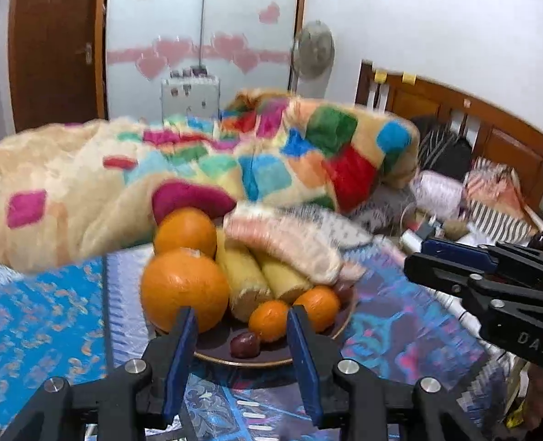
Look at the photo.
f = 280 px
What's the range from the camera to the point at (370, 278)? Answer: 11.5 inches or so.
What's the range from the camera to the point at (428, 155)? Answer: 39.6 inches or so.
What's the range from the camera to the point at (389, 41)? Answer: 51.6 inches or so.
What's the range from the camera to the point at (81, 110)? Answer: 76.1 inches or so.
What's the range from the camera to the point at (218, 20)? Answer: 65.0 inches or so.
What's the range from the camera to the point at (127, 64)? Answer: 60.8 inches or so.
